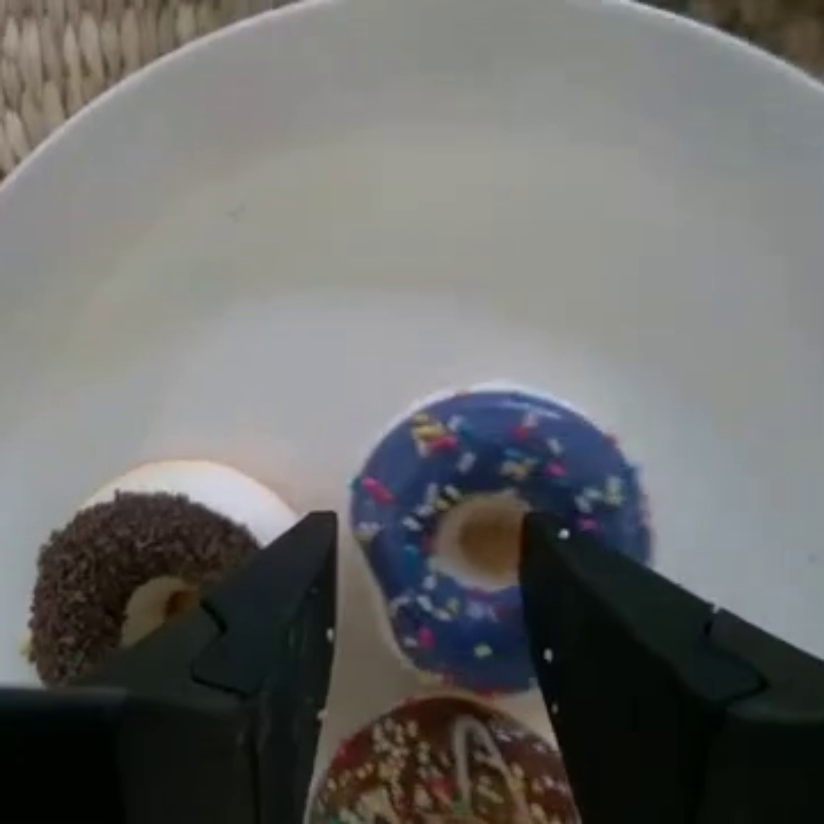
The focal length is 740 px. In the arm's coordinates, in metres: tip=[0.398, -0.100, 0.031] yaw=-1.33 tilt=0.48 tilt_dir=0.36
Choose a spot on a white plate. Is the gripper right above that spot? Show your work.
White plate: pixel (403, 197)
Spot straight below the gripper: (420, 547)
Offset right in the image ≈ -0.001 m
Offset up in the image ≈ 0.063 m
Image right, in the arm's axes = (cos(yaw), sin(yaw)) = (cos(-1.33), sin(-1.33)) = (0.238, -0.971)
Image up, in the arm's axes = (-sin(yaw), cos(yaw)) = (0.971, 0.238)
Move = offset right · image right + offset up · image up = -0.001 · (0.238, -0.971) + 0.063 · (0.971, 0.238) = (0.061, 0.016) m
New position = tip + move = (0.398, -0.100) + (0.061, 0.016) = (0.459, -0.084) m
Distance to move = √(0.061² + 0.016²) = 0.063 m
Lined up (within 0.02 m)? 0.063 ≥ 0.02, so no
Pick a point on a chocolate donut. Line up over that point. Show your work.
Chocolate donut: pixel (445, 763)
Spot straight below the gripper: (420, 547)
Offset right in the image ≈ 0.003 m
Offset up in the image ≈ -0.033 m
Image right, in the arm's axes = (cos(yaw), sin(yaw)) = (cos(-1.33), sin(-1.33)) = (0.238, -0.971)
Image up, in the arm's axes = (-sin(yaw), cos(yaw)) = (0.971, 0.238)
Move = offset right · image right + offset up · image up = 0.003 · (0.238, -0.971) + (-0.033) · (0.971, 0.238) = (-0.031, -0.011) m
New position = tip + move = (0.398, -0.100) + (-0.031, -0.011) = (0.367, -0.111) m
Distance to move = √((-0.031)² + (-0.011)²) = 0.033 m
Lined up already (within 0.02 m)? 0.033 ≥ 0.02, so no
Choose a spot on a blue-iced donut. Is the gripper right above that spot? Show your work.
Blue-iced donut: pixel (495, 447)
Spot straight below the gripper: (420, 547)
Offset right in the image ≈ 0.012 m
Offset up in the image ≈ 0.015 m
Image right, in the arm's axes = (cos(yaw), sin(yaw)) = (cos(-1.33), sin(-1.33)) = (0.238, -0.971)
Image up, in the arm's axes = (-sin(yaw), cos(yaw)) = (0.971, 0.238)
Move = offset right · image right + offset up · image up = 0.012 · (0.238, -0.971) + 0.015 · (0.971, 0.238) = (0.017, -0.008) m
New position = tip + move = (0.398, -0.100) + (0.017, -0.008) = (0.415, -0.108) m
Distance to move = √(0.017² + (-0.008)²) = 0.019 m
Lined up (within 0.02 m)? 0.019 < 0.02, so yes
